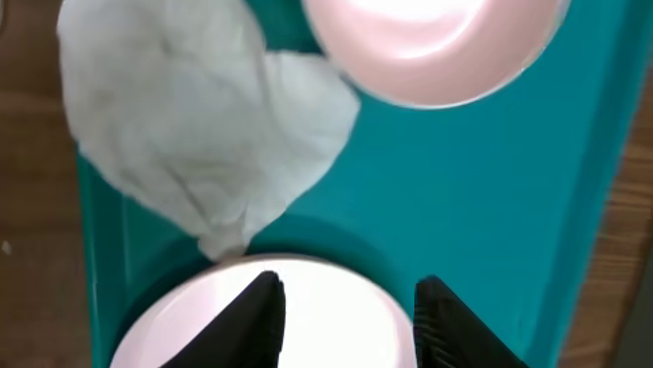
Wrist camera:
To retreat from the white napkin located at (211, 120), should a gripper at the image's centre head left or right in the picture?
right

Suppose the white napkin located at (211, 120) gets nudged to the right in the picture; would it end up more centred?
yes

